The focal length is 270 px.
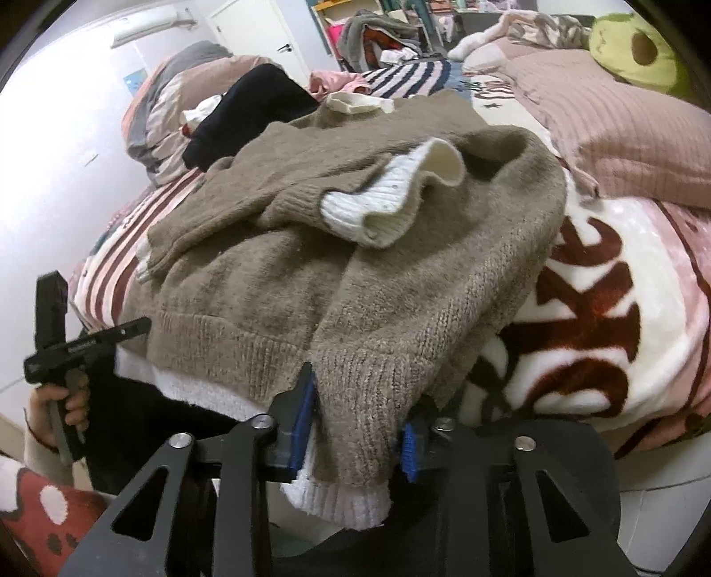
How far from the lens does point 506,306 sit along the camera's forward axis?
115 mm

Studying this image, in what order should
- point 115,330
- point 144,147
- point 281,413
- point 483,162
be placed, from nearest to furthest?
point 281,413 → point 483,162 → point 115,330 → point 144,147

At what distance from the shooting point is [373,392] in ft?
0.295

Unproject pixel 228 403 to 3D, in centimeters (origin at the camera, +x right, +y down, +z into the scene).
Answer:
(-9.4, 7.9, 18.7)

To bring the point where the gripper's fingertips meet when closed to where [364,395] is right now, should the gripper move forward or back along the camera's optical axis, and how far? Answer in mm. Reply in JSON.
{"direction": "back", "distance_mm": 38}

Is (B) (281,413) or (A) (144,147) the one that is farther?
(A) (144,147)

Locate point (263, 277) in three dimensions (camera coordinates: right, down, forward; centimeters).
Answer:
(-5.7, -1.6, 17.5)

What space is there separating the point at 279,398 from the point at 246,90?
0.631 m

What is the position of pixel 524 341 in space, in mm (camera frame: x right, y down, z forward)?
(91, 20, 120)

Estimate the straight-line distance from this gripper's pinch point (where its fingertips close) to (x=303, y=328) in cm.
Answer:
4.8

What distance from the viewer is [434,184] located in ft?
0.441

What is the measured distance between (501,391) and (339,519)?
9.6 centimetres

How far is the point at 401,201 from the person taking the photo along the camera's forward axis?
12.4cm

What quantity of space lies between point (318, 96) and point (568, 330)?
2.606ft

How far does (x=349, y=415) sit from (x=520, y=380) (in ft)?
0.289

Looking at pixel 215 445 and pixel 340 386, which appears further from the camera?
pixel 340 386

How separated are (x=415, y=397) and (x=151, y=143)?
3.319 feet

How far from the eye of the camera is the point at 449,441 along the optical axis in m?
0.067

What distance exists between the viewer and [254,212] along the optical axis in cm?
20.9

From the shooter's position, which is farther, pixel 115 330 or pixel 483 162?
pixel 115 330

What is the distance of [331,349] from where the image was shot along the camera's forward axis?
0.111m

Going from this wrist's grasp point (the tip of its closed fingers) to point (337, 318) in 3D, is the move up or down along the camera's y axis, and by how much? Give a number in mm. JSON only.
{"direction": "up", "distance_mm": 29}

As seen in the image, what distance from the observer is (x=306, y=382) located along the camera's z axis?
10.1cm

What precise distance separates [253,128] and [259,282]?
502 millimetres

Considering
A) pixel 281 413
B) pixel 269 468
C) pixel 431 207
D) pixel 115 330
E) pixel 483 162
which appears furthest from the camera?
pixel 115 330

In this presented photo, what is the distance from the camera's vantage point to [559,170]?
0.370 ft

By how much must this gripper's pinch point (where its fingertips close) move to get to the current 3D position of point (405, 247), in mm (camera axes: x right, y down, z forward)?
(27, -64, 5)
